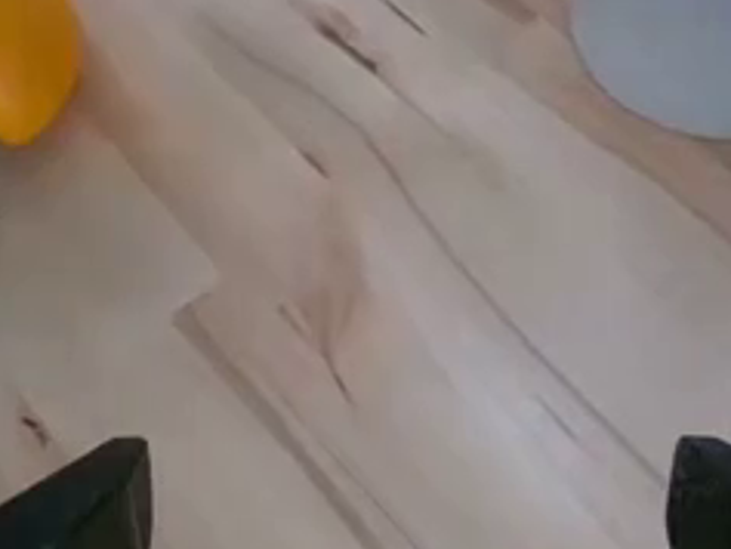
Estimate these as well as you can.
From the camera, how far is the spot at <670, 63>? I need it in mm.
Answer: 275
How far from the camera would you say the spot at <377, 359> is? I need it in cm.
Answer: 28.8
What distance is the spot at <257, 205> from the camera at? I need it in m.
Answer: 0.314
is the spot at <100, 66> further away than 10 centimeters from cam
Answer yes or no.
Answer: Yes.
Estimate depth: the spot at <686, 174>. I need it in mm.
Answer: 297
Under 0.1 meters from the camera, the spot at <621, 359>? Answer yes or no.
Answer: No.
